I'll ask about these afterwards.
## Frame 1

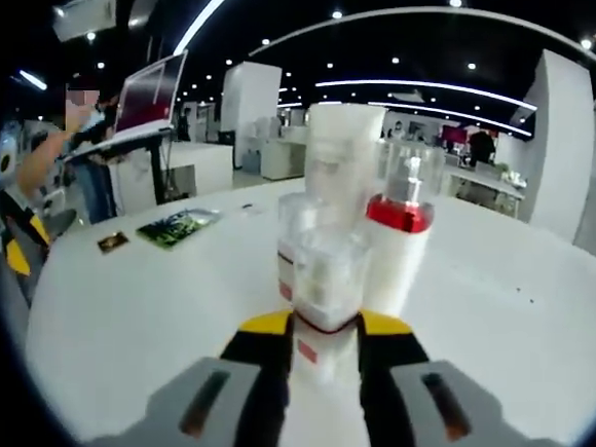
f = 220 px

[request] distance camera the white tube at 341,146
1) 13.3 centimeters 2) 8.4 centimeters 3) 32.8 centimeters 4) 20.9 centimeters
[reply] 1
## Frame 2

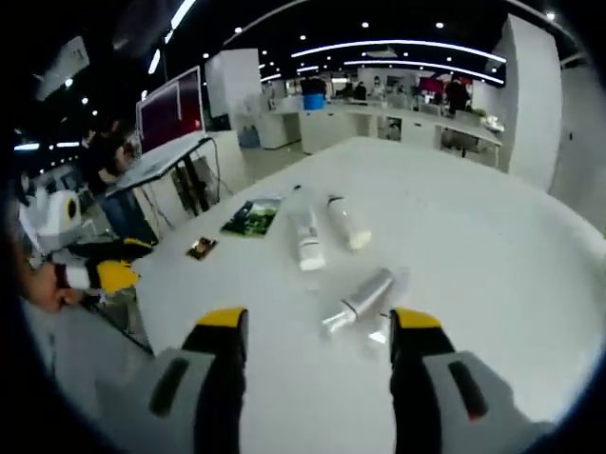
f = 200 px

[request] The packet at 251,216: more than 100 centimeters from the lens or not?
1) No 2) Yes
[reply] 1
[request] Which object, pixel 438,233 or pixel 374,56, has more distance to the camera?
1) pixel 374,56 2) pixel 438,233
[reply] 1
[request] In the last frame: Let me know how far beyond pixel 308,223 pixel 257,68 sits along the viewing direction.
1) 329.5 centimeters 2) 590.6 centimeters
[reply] 1
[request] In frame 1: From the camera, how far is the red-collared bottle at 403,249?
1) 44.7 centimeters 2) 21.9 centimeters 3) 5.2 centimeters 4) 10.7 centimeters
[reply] 4
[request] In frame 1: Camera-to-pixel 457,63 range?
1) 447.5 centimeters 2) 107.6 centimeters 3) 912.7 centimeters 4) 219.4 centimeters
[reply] 4
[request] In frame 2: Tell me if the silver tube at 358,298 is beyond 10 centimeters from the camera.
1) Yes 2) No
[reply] 1
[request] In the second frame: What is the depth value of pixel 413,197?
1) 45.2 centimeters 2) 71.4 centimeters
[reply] 1
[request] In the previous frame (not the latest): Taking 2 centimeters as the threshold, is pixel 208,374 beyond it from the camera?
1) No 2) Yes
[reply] 2
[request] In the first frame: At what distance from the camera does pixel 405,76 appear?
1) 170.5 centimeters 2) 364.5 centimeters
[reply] 2
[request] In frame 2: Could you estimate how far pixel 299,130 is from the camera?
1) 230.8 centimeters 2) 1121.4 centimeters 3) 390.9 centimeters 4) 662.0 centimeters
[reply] 3
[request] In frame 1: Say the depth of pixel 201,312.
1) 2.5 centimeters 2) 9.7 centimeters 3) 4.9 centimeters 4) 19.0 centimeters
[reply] 4
